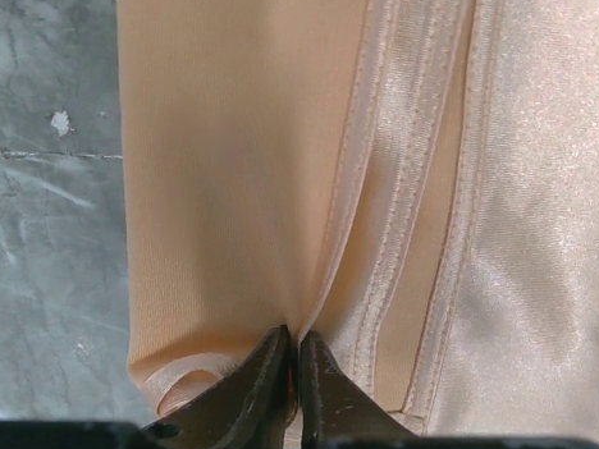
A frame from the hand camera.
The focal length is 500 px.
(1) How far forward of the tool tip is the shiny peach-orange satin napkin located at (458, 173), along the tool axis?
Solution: It's 26 millimeters.
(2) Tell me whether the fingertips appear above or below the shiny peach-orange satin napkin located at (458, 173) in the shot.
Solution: In the shot, the fingertips are below the shiny peach-orange satin napkin located at (458, 173).
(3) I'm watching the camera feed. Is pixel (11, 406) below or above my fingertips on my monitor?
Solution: In the 2D image, pixel (11, 406) is below the fingertips.
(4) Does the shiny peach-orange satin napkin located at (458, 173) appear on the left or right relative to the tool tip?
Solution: Right, as far as I can tell.
